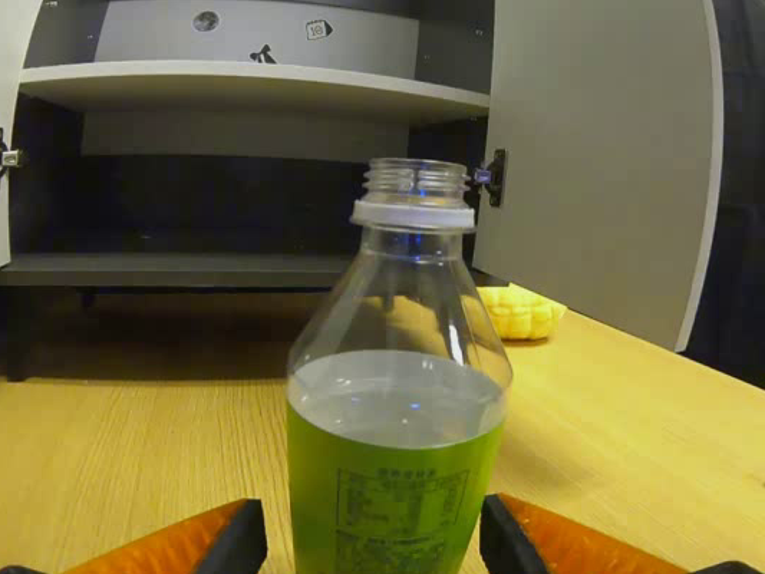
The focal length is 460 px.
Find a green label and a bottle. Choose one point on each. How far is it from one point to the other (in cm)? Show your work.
Green label: pixel (383, 501), depth ≈ 10.9 cm
Bottle: pixel (396, 372), depth ≈ 11.2 cm
Offset across the image ≈ 4.0 cm
Depth offset = 11.2 − 10.9 = 0.3 cm
Total distance = √(offset across the image² + depth offset²) = √(4.0² + 0.3²) = 4.0 cm
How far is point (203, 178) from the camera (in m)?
0.574
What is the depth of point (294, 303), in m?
0.652
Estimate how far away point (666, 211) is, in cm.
24.5
